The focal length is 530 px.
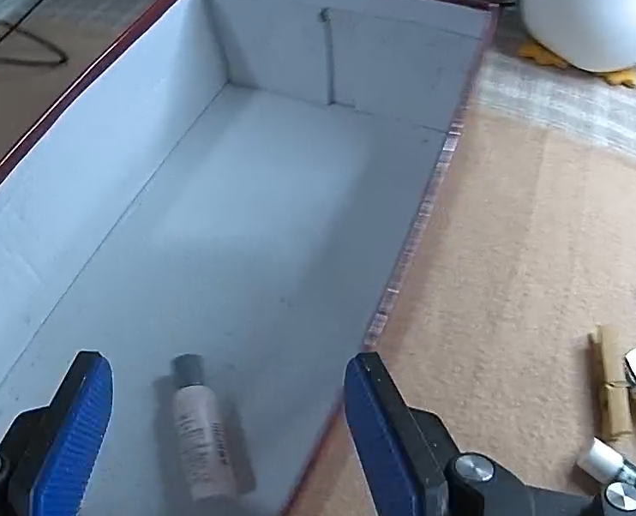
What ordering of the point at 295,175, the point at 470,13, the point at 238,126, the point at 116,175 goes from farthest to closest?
the point at 238,126 > the point at 295,175 > the point at 116,175 > the point at 470,13

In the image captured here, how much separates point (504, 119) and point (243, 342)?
0.233 m

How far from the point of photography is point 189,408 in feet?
0.798

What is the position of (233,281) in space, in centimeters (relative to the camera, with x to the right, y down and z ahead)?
(-4.6, 1.3, 28.7)

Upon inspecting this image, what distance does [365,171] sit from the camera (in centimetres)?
32.5

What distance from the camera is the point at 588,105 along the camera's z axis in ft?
1.158

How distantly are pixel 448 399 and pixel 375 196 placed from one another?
0.128 metres

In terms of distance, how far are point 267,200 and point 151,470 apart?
169 mm

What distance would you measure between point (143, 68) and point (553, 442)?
300mm

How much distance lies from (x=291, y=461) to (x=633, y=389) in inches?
7.01

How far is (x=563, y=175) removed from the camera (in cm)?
31.7

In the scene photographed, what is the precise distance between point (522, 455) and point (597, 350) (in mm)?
70

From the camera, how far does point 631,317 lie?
0.858 ft

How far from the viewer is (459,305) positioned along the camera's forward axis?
0.274 m

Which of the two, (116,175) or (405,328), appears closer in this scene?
(405,328)

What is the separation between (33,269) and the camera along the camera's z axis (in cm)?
25.3

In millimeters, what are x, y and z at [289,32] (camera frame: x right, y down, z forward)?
(-15, -145, 318)

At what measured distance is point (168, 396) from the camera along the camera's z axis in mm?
253

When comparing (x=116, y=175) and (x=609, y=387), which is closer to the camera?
(x=609, y=387)

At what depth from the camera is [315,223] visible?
1.004 feet

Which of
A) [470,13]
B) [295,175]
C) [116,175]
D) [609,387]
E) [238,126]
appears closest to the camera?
[609,387]

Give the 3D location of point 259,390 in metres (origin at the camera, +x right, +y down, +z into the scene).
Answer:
(-0.028, 0.065, 0.254)

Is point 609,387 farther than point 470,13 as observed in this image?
No
